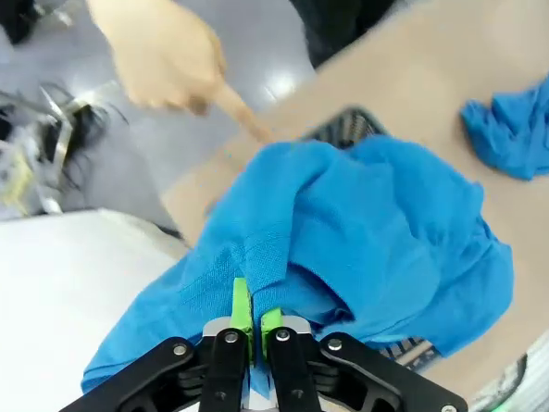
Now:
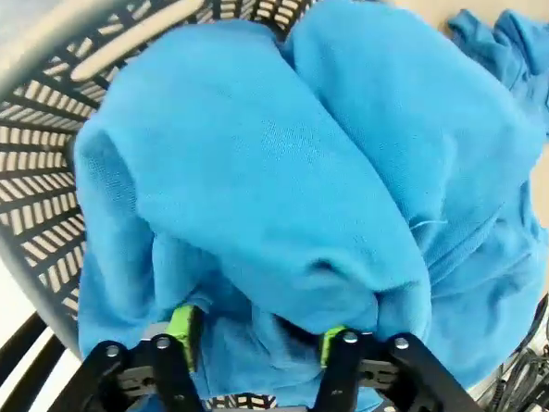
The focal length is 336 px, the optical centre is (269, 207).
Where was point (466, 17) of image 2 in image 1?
[467, 107]
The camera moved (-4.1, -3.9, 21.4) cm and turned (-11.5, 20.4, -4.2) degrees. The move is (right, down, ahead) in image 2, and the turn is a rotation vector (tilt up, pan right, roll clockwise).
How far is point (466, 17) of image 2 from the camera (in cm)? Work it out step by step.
Match in image 1: (467, 107)
Lens distortion: too large to triangulate
Depth by eye ≈ 24.4 cm
